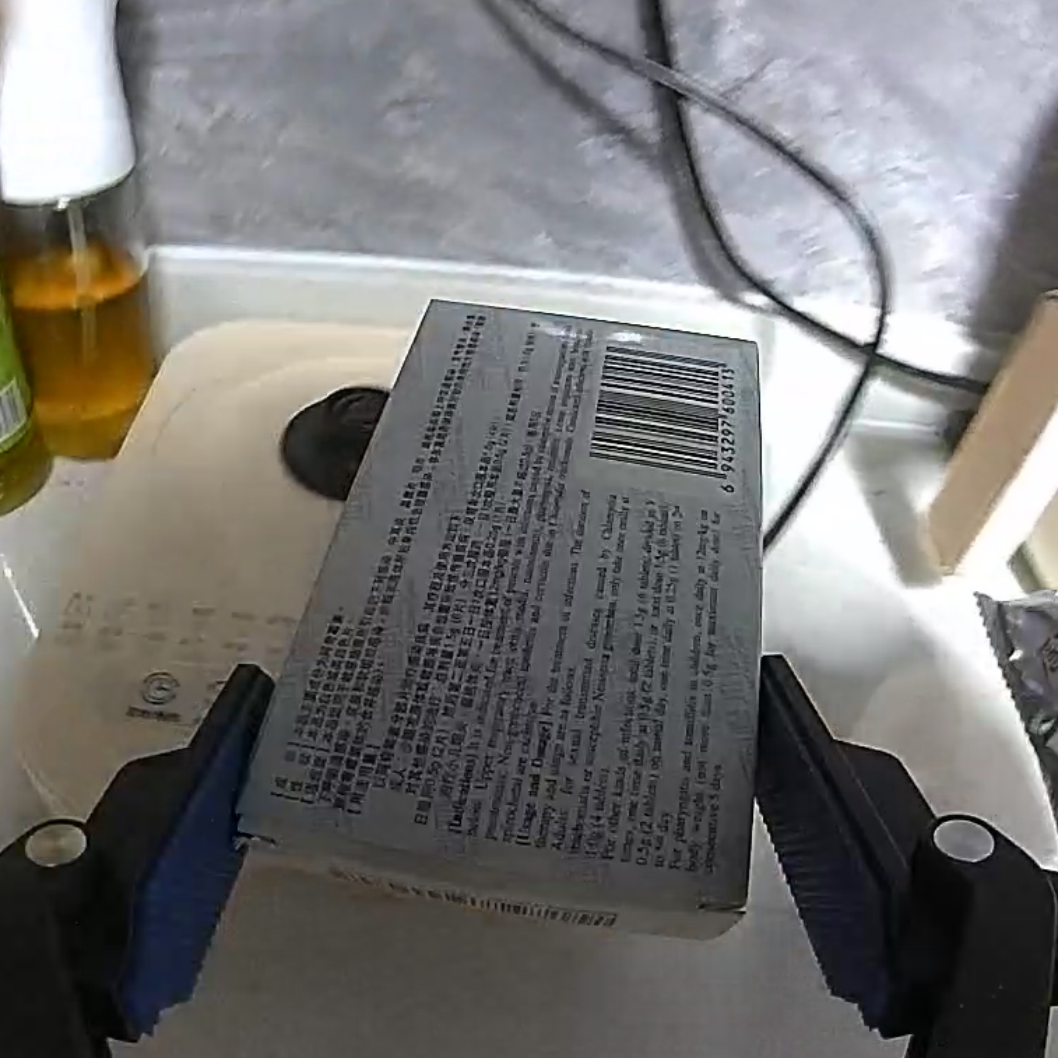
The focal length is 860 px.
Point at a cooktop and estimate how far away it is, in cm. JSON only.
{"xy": [169, 569], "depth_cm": 23.6}
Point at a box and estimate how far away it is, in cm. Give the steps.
Pixel: (522, 611)
Opposite edges: (317, 579), (760, 644)
Size in the image = sqrt((760 - 317)**2 + (644 - 579)**2) = 448 px
True size ~ 6.1 cm
Distance = focal length * true size / size in the image = 860 * 6.1 / 448 = 11.7 cm
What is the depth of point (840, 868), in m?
0.075
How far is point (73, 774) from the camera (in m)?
0.180
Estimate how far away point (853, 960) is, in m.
0.069
